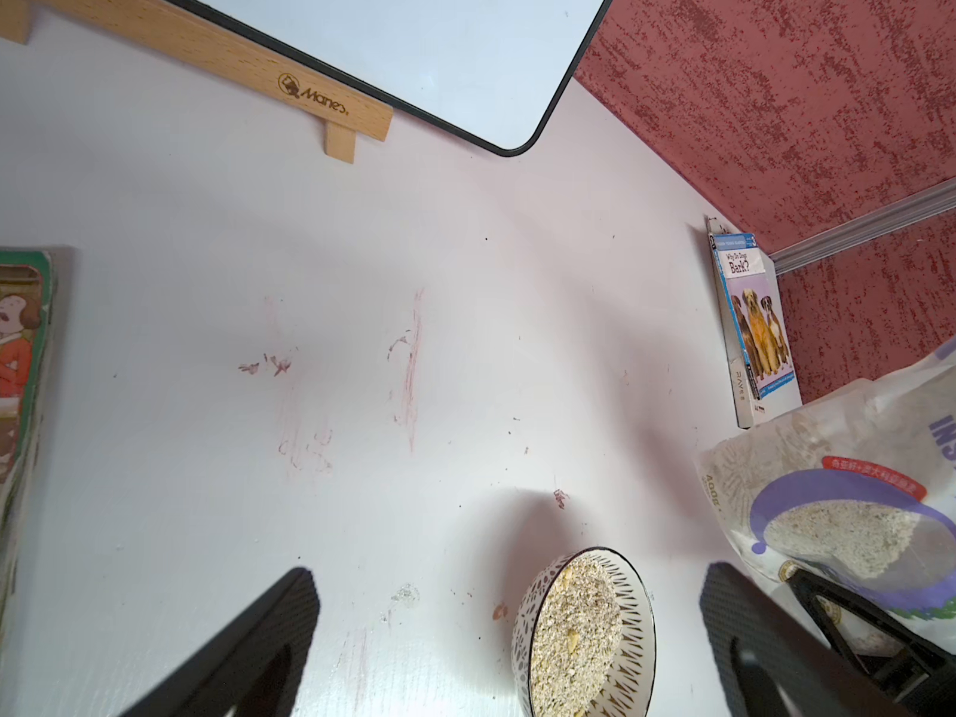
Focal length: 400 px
What is the two-direction offset between the gripper axis and the whiteboard @ [472, 63]? Tell me briefly.
Jog 0.025 m to the left and 0.129 m up.

Does the hand have to go higher or lower in its camera image to point at the wooden stand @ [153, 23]? Tell me briefly.
Looks like up.

Relative to my fingertips, how far to the side is the breakfast bowl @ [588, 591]? Tell me briefly.
My estimate is 0.050 m to the right.

